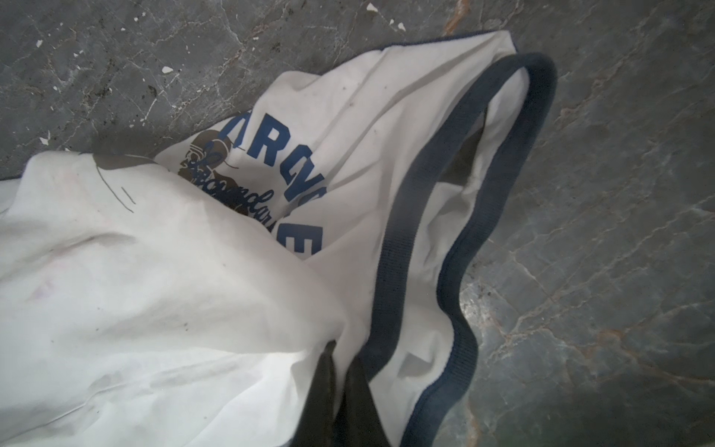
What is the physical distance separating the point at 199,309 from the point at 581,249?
23.9cm

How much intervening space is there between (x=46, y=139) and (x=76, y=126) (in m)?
0.03

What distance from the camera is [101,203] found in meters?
0.15

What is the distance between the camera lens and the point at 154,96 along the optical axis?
19.8 centimetres

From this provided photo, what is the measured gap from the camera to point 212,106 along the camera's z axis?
7.53 inches

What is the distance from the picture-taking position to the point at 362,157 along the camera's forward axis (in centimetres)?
17.2

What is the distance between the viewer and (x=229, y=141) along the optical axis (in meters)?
0.18

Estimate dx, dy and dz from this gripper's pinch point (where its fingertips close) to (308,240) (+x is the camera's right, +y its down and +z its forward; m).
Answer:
(-0.021, -0.040, 0.069)

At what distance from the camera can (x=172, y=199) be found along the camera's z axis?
13.9cm

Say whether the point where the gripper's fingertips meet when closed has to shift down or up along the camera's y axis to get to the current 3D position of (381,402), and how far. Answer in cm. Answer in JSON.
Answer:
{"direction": "down", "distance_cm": 3.5}

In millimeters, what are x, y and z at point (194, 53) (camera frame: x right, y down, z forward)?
(-113, -123, 192)

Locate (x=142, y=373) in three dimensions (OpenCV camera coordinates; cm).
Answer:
(-12.8, 9.0, 16.0)

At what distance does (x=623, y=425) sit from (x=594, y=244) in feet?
0.36

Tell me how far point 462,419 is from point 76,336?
0.853ft

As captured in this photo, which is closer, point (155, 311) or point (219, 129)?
point (155, 311)

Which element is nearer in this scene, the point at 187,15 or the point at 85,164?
the point at 85,164

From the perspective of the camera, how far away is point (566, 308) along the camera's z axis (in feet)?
0.53

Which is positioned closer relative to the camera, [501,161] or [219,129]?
[501,161]

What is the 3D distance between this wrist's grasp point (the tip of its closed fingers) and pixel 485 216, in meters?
0.12

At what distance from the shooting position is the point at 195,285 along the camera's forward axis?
14.5 cm

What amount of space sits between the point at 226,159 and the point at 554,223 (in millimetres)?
228

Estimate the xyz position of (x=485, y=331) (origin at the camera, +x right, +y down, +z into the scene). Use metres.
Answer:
(0.097, 0.069, 0.169)

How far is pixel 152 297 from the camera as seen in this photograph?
15.2cm

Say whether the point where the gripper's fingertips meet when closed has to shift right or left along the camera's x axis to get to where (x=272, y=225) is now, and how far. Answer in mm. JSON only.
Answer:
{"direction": "left", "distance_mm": 49}

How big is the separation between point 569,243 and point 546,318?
0.158 ft
